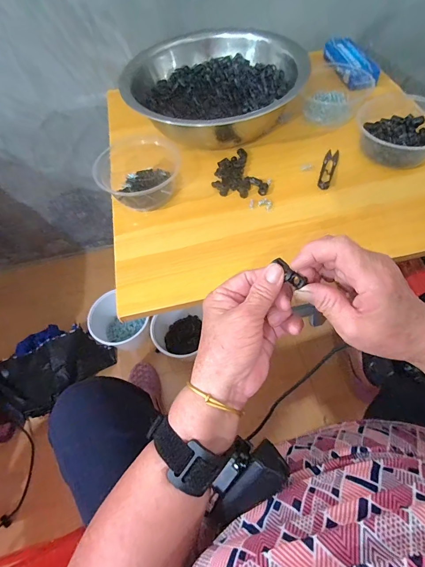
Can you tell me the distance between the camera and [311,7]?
26.11 inches

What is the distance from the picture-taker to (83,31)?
638 mm

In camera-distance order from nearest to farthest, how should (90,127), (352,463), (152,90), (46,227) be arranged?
(352,463) < (152,90) < (90,127) < (46,227)

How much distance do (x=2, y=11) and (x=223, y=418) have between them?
31.15 inches

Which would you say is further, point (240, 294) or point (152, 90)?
point (152, 90)

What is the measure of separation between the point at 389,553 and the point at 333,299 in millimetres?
151

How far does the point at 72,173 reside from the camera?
882 millimetres

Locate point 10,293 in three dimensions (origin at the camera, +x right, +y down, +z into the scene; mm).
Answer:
(-693, 34, 1094)

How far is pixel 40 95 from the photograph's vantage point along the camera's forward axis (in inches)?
27.79

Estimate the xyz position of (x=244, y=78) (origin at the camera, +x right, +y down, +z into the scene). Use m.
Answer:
(0.064, -0.416, 0.646)

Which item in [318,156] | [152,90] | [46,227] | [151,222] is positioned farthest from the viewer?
[46,227]

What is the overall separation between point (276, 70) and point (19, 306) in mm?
1034

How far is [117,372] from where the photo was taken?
91.4cm

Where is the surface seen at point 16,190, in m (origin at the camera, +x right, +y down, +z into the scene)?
(-0.563, -0.265, 0.913)

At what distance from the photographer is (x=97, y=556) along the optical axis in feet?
0.714

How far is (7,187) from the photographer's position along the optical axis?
903 millimetres

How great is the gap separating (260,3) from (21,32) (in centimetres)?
47.1

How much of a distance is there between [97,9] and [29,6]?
121 millimetres

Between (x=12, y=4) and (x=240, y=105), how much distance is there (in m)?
0.448

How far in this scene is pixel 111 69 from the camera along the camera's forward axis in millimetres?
701

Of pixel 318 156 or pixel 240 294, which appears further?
pixel 318 156

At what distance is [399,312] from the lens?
0.714 ft

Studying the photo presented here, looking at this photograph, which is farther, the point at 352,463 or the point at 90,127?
the point at 90,127
